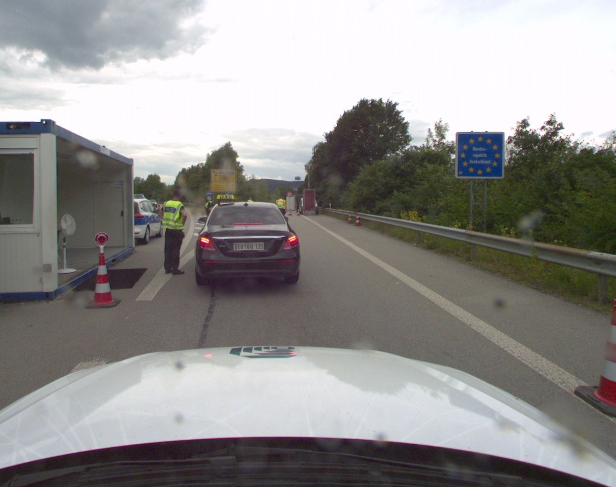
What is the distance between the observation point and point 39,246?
18.9 feet

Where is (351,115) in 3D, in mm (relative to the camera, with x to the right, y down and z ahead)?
(4594, -13910, 42957)

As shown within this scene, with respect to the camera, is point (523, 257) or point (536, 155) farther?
point (536, 155)

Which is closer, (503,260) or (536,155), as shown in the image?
(503,260)

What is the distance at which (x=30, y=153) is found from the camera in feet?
18.2

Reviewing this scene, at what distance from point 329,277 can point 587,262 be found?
3.99 meters

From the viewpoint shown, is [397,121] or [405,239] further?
[397,121]

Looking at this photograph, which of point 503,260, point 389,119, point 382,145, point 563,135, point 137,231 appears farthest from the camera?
point 389,119

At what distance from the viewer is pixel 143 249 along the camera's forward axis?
12.1 metres

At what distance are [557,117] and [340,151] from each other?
29.7m

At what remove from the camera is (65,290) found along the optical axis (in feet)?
20.7

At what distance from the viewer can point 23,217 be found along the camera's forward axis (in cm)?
898

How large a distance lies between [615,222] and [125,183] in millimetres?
11885

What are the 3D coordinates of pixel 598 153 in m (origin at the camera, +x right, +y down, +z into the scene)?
(8.53, -2.75, 12.83)

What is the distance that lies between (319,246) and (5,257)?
28.9ft

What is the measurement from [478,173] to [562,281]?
7.16 meters

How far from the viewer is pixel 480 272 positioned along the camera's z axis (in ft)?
28.7

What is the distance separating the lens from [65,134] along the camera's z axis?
20.0 feet

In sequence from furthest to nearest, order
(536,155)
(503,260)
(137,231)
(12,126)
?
1. (536,155)
2. (137,231)
3. (503,260)
4. (12,126)

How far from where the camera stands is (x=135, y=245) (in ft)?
38.3

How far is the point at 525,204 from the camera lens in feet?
42.8

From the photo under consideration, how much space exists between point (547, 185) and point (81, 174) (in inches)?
550

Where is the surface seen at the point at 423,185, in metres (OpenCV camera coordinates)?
(5.92, -3.08, 21.58)
